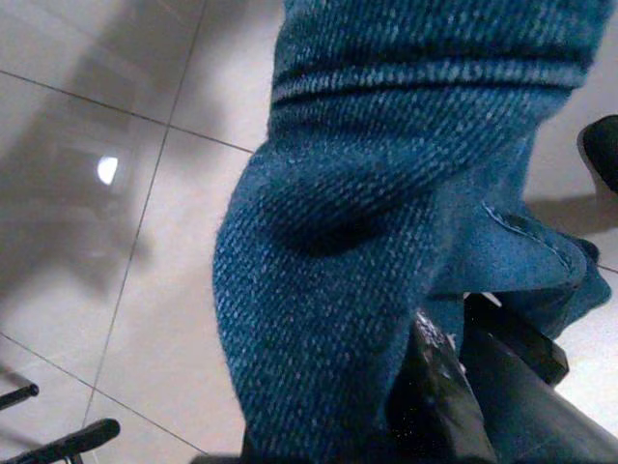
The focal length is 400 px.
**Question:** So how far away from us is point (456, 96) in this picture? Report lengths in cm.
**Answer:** ~5.5 cm

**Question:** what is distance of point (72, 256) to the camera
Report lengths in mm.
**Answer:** ~864 mm

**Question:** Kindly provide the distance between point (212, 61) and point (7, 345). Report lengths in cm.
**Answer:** ~83.1 cm

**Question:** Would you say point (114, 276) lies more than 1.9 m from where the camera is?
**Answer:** no

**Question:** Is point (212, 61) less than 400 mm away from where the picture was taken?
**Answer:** no

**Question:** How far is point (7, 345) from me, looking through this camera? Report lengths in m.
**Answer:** ~0.932 m

